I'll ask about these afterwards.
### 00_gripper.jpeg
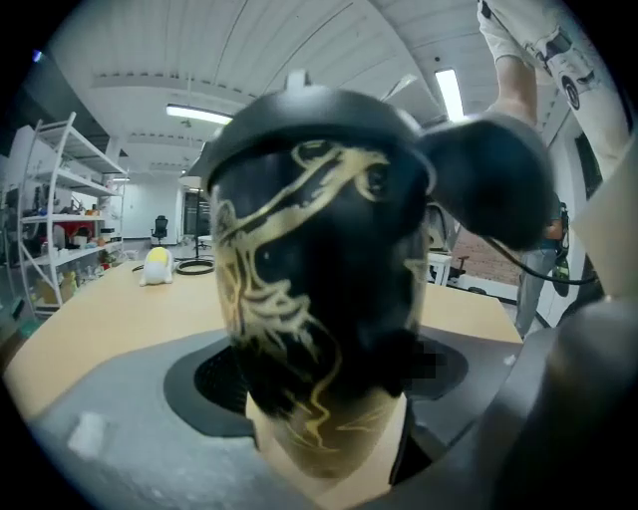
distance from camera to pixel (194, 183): 37 cm
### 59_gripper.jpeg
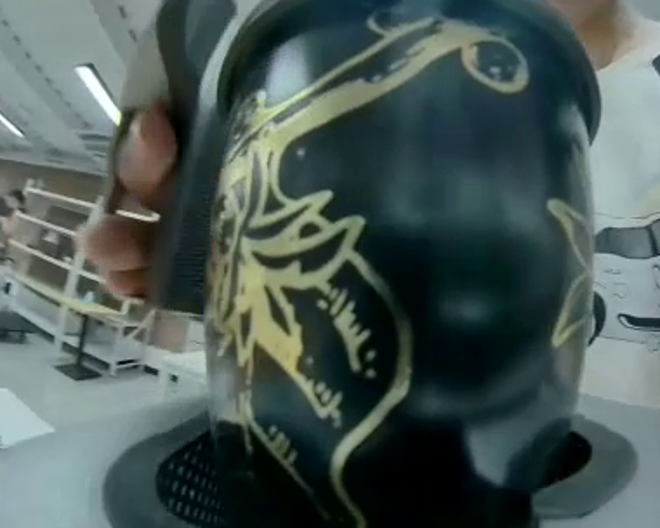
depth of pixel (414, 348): 9 cm
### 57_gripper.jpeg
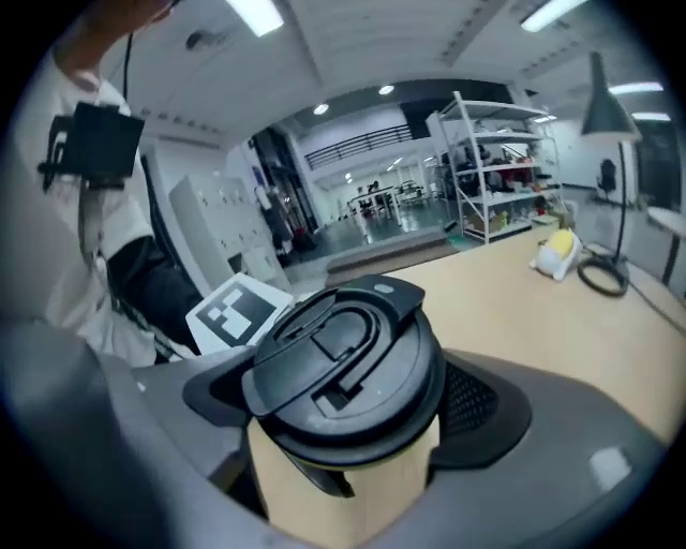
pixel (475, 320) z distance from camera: 24 cm
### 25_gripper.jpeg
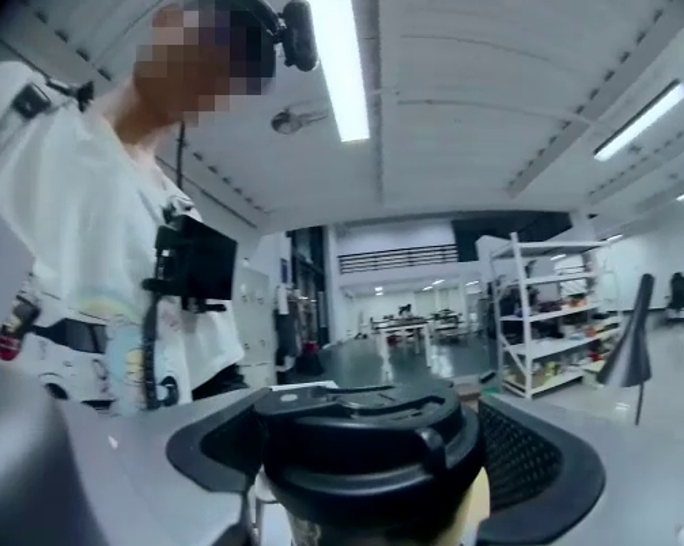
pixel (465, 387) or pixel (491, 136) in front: pixel (491, 136)
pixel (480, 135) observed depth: 148 cm
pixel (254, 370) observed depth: 165 cm
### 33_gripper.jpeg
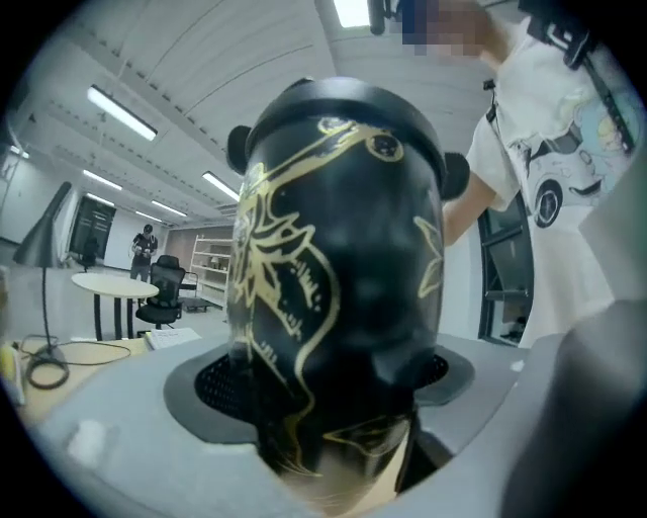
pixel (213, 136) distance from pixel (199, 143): 23 cm
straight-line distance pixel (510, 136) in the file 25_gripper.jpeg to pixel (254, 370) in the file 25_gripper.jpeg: 324 cm
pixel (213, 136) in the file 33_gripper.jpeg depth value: 148 cm
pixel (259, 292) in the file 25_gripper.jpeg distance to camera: 211 cm
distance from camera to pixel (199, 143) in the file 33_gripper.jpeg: 138 cm
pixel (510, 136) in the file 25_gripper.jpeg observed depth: 140 cm
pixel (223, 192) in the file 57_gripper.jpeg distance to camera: 137 cm
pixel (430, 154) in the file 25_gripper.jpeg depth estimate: 185 cm
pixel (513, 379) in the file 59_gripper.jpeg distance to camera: 8 cm
